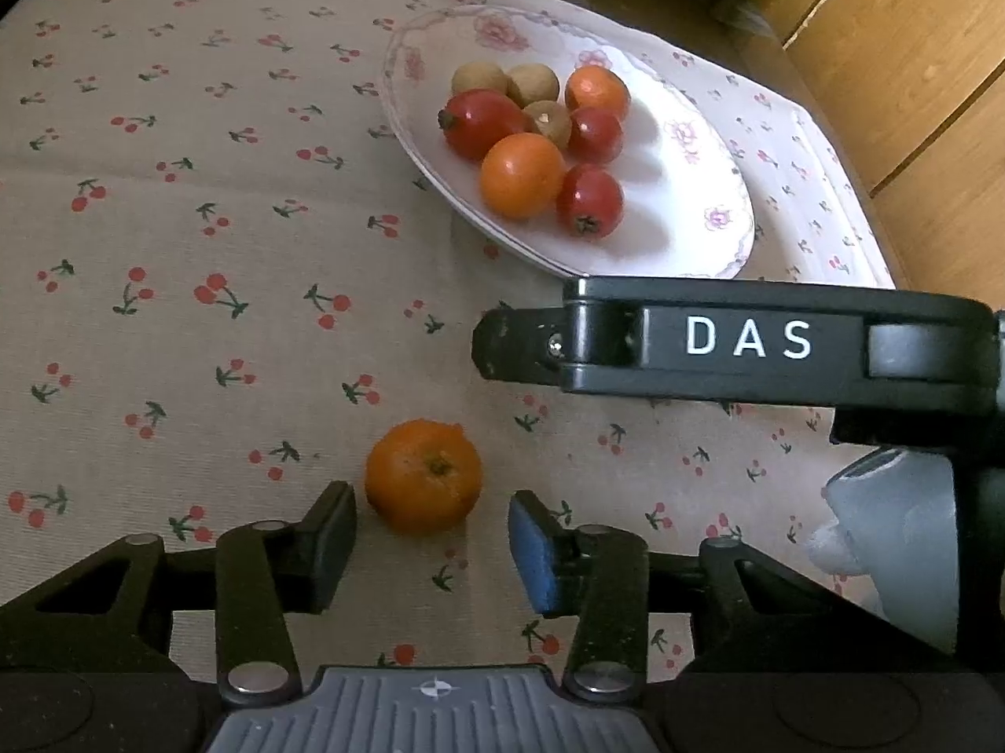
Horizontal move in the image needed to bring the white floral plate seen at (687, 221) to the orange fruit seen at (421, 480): left.
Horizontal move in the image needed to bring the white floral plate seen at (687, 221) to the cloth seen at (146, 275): left.
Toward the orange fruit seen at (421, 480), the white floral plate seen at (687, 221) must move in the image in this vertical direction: down.
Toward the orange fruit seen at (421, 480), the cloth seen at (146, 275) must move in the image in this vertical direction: down.
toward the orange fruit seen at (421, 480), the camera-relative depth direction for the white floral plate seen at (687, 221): closer
